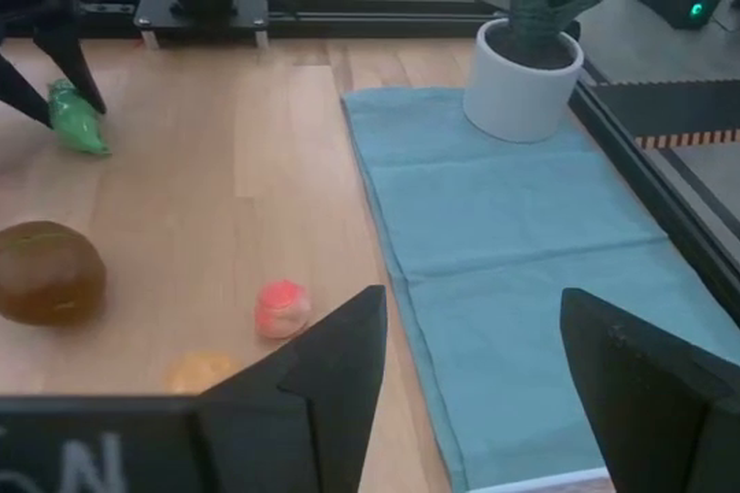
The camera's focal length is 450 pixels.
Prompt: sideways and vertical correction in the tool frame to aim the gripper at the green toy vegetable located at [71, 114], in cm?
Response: It's 28.1 cm to the left and 3.0 cm up.

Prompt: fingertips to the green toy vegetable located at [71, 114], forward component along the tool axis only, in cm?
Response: Around 25.1 cm to go.

